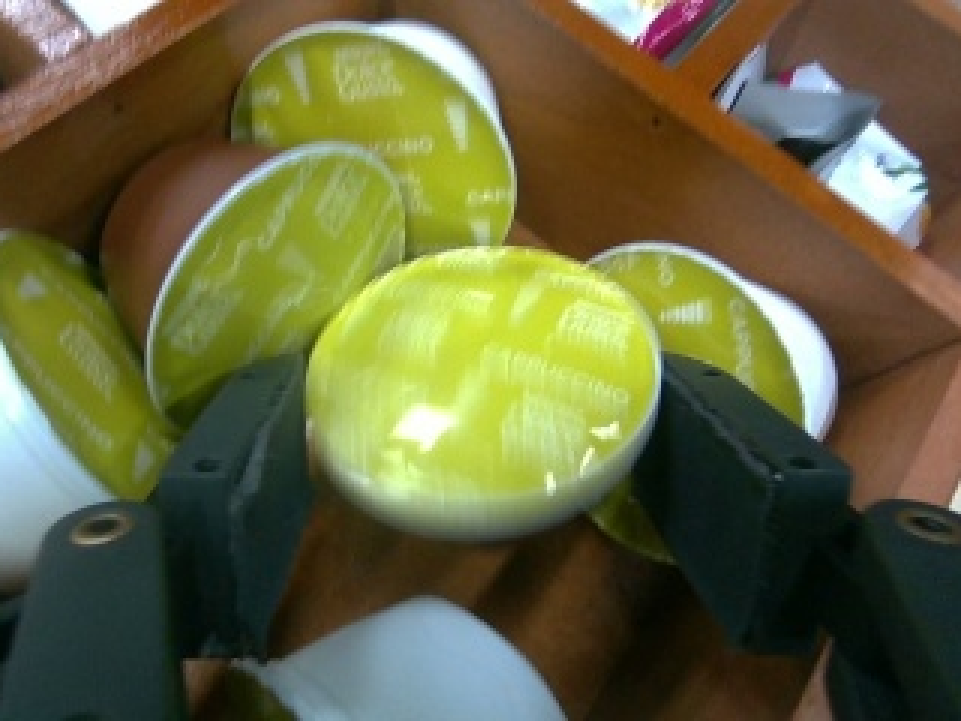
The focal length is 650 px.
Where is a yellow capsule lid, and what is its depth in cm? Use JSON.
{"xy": [343, 82], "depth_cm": 10.5}
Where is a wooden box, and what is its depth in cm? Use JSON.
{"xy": [644, 166], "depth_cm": 11.6}
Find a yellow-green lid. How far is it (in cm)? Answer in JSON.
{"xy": [67, 346], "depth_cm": 8.6}
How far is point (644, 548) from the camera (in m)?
0.11
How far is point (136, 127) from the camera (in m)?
0.10
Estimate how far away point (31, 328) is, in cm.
8.0
